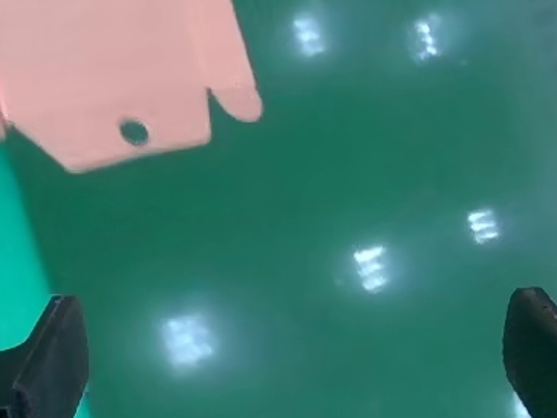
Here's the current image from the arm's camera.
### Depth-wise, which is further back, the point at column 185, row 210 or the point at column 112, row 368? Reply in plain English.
As for the point at column 185, row 210 and the point at column 112, row 368, the farther away is the point at column 185, row 210.

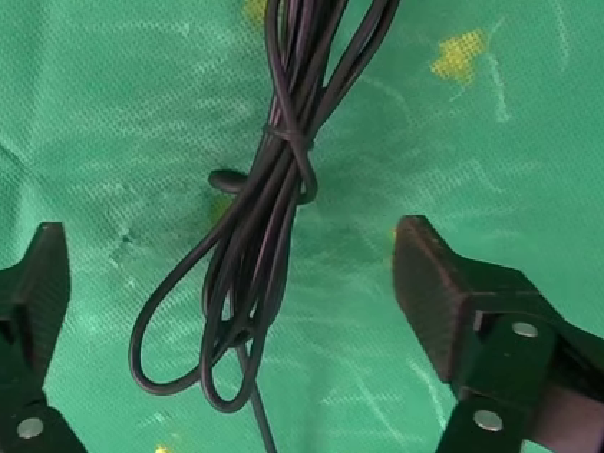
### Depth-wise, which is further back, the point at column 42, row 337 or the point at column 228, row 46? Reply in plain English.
As for the point at column 42, row 337 and the point at column 228, row 46, the farther away is the point at column 228, row 46.

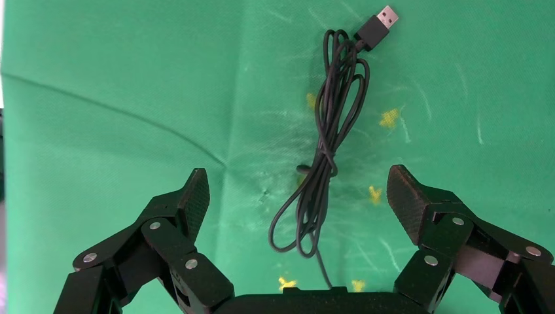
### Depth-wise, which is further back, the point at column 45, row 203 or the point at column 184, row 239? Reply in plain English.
As for the point at column 45, row 203 and the point at column 184, row 239, the farther away is the point at column 45, row 203.

